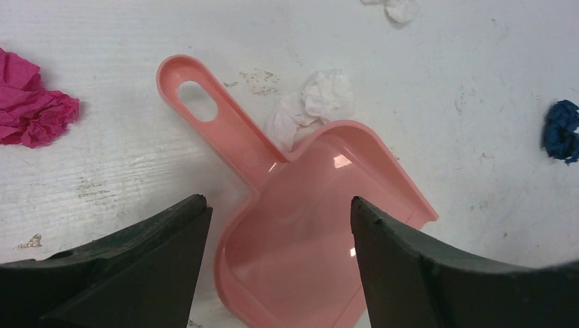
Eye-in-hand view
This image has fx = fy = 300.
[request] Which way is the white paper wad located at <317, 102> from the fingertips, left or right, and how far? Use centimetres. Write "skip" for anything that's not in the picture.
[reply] Right: 2.4 cm
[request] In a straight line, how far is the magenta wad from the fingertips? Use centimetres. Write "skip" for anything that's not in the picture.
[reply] 13.5 cm
